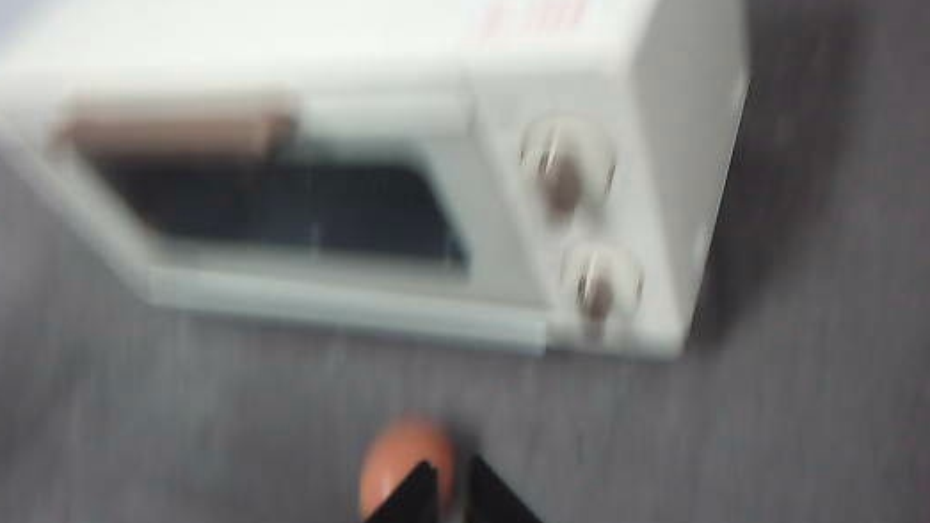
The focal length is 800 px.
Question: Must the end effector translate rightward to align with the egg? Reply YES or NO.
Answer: NO

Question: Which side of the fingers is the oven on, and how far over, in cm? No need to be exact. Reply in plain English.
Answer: Taken left-right from the claw, the oven is located 2cm to the left.

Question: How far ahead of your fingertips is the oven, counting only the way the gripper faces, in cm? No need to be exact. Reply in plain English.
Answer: For the fingertips to be even with the oven, the arm must advance 23cm.

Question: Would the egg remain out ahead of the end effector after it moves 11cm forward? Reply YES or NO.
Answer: YES

